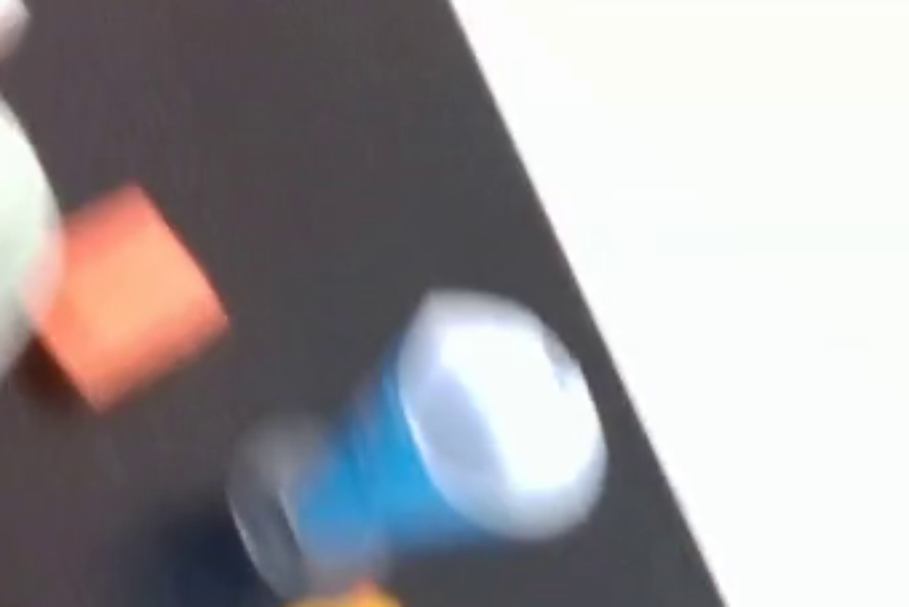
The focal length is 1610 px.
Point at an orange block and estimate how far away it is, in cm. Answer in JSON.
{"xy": [137, 306], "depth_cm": 51.5}
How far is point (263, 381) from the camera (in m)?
0.534
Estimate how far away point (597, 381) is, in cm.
61.8
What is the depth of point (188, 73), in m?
0.543
